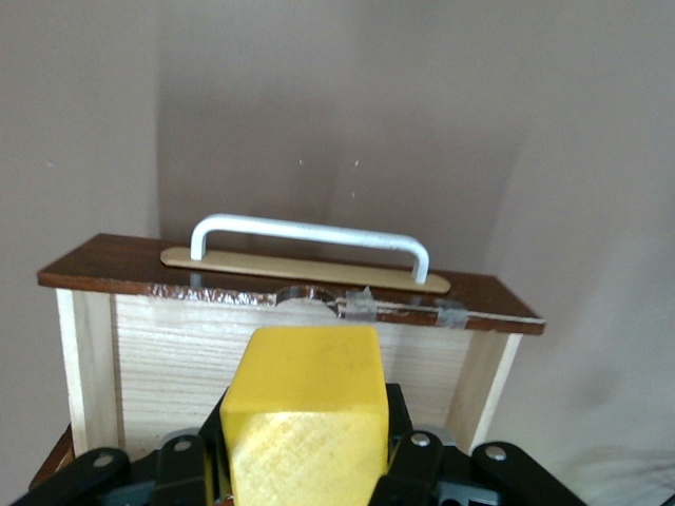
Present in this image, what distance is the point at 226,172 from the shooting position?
39.5cm

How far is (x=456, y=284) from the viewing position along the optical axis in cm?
31.1

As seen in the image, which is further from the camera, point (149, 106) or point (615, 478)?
point (615, 478)

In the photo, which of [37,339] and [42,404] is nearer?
[37,339]

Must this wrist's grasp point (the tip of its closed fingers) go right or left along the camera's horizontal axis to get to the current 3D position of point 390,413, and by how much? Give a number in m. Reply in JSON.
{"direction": "right", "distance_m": 0.027}

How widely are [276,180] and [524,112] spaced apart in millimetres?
249

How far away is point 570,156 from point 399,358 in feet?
0.89

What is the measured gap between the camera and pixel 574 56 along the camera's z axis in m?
0.37

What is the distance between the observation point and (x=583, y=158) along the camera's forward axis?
0.42m

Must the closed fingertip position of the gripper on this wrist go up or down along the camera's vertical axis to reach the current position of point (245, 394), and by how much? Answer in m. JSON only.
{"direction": "up", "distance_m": 0.020}

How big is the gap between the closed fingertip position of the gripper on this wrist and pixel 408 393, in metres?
0.23

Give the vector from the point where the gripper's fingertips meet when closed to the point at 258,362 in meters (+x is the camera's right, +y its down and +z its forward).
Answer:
(-0.015, -0.025, -0.033)

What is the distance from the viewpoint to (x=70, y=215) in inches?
15.74

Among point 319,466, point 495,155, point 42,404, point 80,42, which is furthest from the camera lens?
point 42,404

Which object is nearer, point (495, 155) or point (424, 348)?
point (424, 348)

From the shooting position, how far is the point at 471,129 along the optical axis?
0.40m

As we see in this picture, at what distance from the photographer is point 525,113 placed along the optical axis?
39.2 centimetres

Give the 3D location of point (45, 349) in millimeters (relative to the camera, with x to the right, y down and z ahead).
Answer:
(-332, 107, 456)

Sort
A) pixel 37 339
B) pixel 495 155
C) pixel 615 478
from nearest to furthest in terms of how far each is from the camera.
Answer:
pixel 495 155, pixel 37 339, pixel 615 478

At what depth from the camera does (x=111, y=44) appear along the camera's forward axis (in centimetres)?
34.4

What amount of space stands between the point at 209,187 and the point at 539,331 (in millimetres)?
315

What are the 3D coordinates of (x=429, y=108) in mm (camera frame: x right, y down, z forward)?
(85, -138, 384)

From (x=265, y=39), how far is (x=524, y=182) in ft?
0.95

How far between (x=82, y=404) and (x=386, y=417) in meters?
0.28

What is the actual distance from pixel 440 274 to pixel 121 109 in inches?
12.47

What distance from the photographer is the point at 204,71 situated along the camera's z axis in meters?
0.36

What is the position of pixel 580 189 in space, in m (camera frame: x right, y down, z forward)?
(0.255, -0.070, 0.430)
